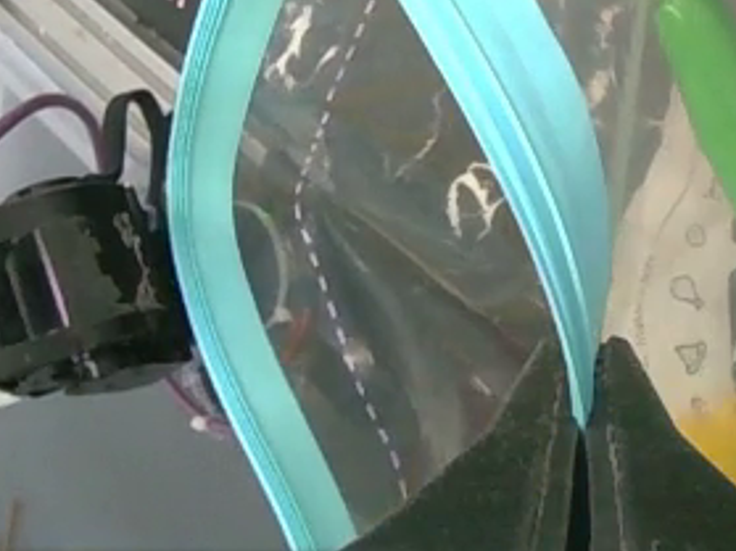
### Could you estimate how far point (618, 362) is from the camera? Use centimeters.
12.9

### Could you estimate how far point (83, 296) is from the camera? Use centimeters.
46.9

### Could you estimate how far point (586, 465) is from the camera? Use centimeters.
10.1

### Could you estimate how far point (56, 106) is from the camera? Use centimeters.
71.3

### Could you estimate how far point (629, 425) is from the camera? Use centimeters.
10.7

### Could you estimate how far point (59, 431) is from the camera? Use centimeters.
76.5

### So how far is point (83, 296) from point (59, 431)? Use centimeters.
32.0

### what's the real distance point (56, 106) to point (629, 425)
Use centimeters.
64.8

